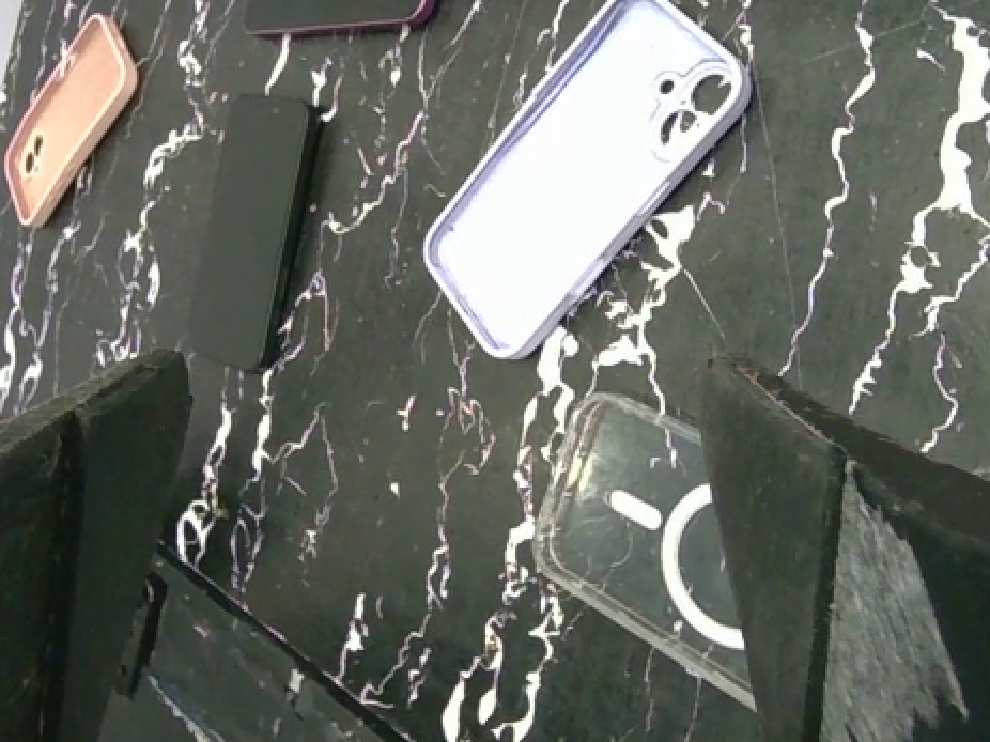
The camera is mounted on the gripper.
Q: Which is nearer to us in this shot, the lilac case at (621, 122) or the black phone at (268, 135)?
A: lilac case
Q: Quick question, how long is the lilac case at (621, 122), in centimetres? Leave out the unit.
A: 15.3
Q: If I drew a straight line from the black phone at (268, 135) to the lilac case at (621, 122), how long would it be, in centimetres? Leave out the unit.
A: 21.6
